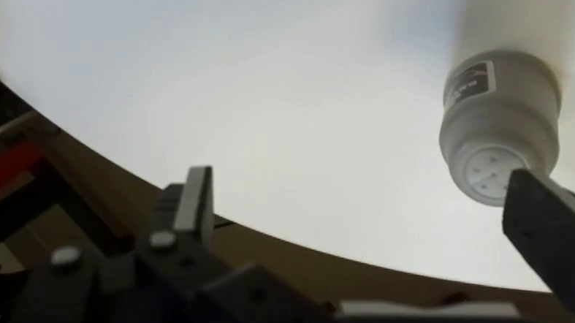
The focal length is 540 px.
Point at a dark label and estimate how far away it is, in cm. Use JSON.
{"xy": [475, 81], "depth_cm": 20.9}
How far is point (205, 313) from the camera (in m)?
0.095
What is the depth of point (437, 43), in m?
0.246
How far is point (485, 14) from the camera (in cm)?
23.3
